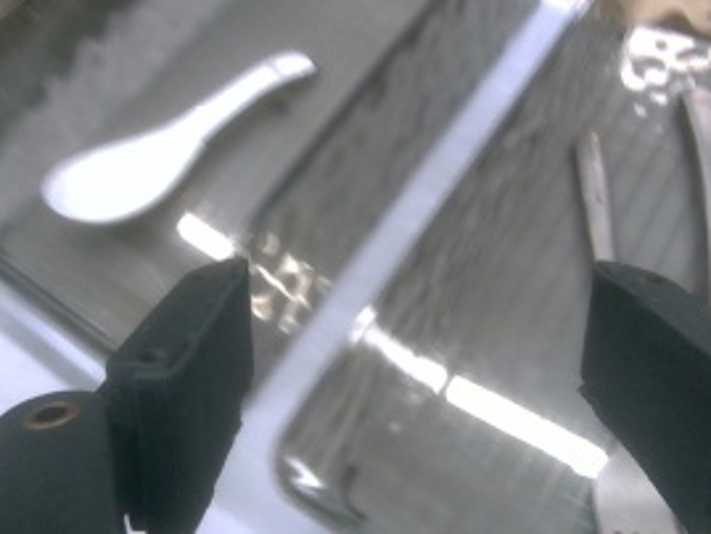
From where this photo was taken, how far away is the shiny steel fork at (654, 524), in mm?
179 millimetres
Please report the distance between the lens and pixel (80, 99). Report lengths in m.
0.296 metres
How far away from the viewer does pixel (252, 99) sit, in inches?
10.4 inches
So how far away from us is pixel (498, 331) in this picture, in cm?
21.5 centimetres
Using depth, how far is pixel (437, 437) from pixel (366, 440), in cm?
2.5 centimetres
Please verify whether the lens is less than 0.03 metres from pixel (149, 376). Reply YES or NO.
NO
